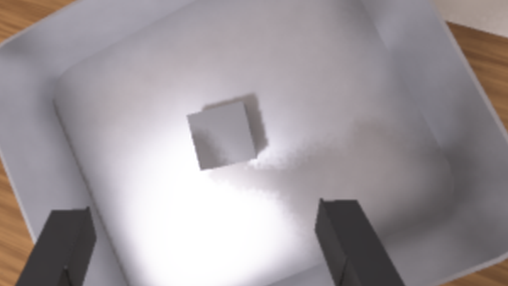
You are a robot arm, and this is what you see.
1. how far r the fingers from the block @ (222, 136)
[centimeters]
About 12 cm
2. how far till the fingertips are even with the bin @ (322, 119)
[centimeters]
About 14 cm
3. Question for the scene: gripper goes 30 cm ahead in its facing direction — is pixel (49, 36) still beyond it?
Nope
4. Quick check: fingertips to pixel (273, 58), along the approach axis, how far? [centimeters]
About 17 cm
